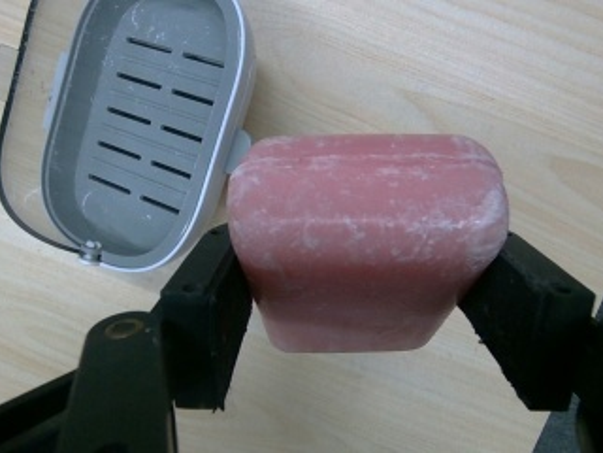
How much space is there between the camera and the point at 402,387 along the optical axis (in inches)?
8.93

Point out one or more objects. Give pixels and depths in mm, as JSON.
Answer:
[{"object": "pink soap bar", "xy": [366, 234], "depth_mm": 74}]

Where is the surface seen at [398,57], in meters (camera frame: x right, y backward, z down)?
(0.050, -0.209, -0.087)

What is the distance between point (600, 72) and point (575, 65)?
13 mm

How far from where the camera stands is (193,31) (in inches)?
7.01

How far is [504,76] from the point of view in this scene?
0.207m

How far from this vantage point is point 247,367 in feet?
0.760

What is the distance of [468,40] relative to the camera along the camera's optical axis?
206mm

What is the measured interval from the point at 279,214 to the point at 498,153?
17.7cm

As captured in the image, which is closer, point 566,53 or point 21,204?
point 21,204

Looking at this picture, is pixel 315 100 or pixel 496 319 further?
pixel 315 100

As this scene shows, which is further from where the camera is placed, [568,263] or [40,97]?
[568,263]

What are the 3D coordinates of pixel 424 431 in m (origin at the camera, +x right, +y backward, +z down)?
(0.070, -0.228, 0.116)

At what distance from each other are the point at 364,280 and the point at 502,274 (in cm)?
2.8

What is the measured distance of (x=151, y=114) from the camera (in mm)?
187

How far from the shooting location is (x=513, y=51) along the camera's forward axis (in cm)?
20.5

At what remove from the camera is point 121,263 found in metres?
0.178
